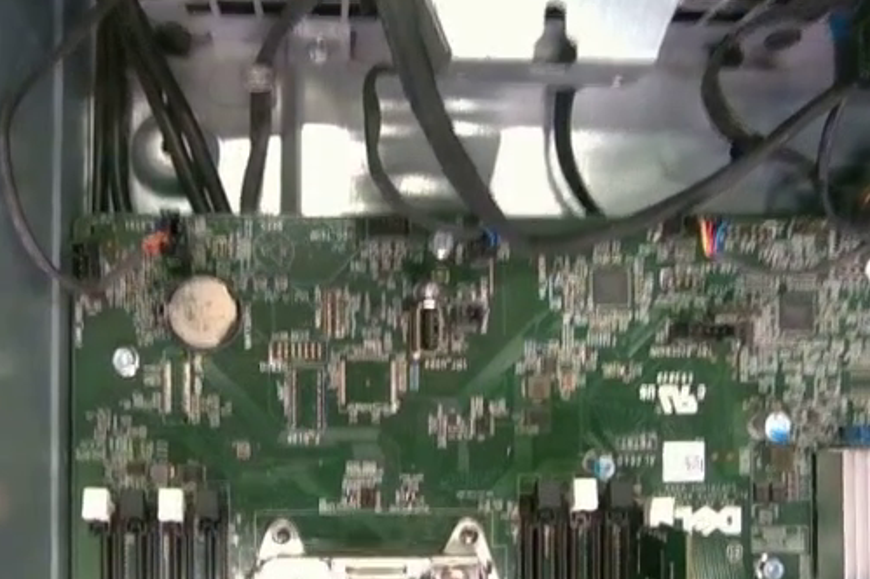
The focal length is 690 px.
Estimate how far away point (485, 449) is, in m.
0.210
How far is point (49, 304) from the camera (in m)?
0.198
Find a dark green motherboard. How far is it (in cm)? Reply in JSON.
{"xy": [584, 459], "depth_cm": 21.0}
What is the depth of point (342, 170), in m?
0.223
